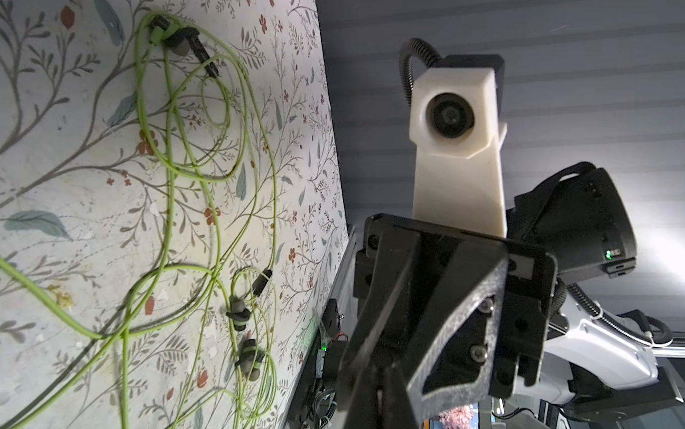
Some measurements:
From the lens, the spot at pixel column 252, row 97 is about 341 mm away.
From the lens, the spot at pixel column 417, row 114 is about 138 mm away.
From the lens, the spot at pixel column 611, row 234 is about 174 mm away.
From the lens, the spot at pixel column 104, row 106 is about 193 mm away.
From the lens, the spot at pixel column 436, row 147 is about 142 mm away.
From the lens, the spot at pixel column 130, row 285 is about 211 mm away.
